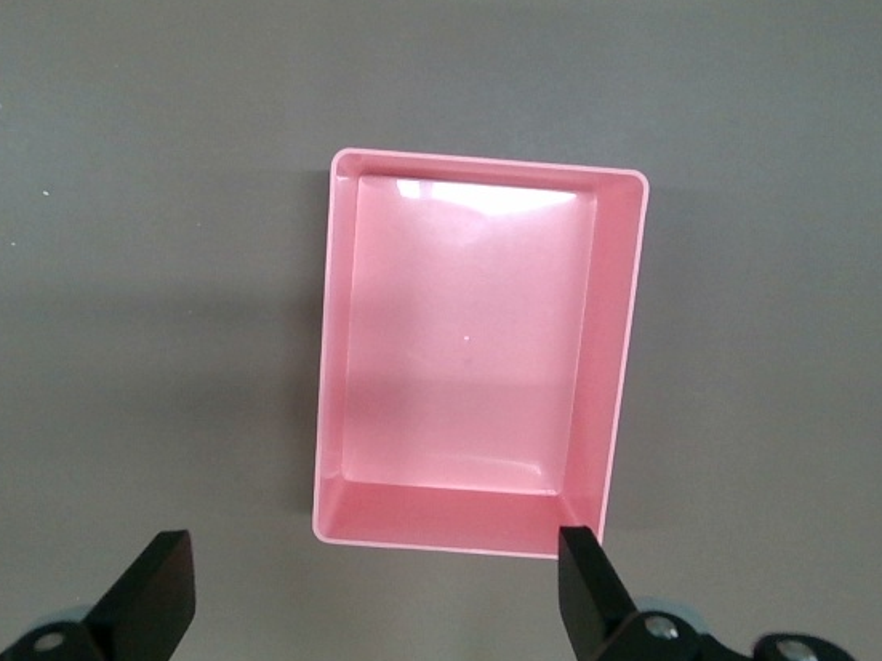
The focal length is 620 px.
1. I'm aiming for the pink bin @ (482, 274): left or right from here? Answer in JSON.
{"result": "right"}
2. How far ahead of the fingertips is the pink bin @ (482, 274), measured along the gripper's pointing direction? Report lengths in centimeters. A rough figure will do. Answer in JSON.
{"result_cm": 42}
